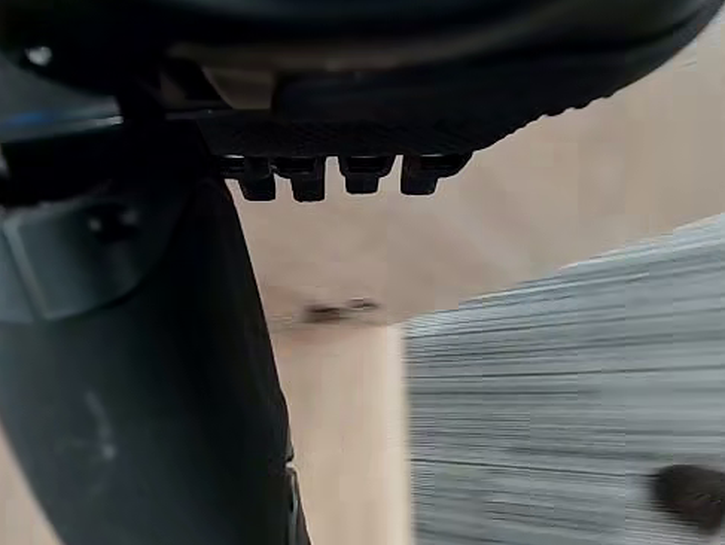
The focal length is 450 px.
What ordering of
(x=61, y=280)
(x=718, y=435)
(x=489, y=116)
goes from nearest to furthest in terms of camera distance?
1. (x=61, y=280)
2. (x=489, y=116)
3. (x=718, y=435)

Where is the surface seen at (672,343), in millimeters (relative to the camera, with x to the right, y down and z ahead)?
(380, 87, 567)

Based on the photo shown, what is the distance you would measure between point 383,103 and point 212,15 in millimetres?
23

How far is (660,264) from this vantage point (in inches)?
23.54

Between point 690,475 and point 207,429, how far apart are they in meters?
0.645

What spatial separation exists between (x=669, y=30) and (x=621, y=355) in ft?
2.053

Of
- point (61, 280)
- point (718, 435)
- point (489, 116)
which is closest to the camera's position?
point (61, 280)

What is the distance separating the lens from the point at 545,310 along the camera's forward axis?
0.658 metres

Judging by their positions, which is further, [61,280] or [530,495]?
[530,495]

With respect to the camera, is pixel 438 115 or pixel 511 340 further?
pixel 511 340

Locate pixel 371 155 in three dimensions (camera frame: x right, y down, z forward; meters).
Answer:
(0.001, -0.020, 0.079)

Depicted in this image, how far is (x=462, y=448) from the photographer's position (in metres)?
0.666

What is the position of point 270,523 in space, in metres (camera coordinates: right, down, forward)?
(-0.014, 0.037, 0.065)

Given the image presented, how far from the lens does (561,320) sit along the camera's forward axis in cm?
64.3

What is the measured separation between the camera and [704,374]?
0.540 metres

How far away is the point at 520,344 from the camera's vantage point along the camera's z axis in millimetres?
662

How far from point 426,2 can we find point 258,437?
2.19 inches

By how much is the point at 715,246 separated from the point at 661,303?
0.296 ft

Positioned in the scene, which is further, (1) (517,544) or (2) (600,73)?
(1) (517,544)

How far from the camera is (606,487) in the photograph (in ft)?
1.835

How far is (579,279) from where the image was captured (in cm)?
64.5

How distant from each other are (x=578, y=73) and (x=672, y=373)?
0.627 m

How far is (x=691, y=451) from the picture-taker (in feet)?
1.726
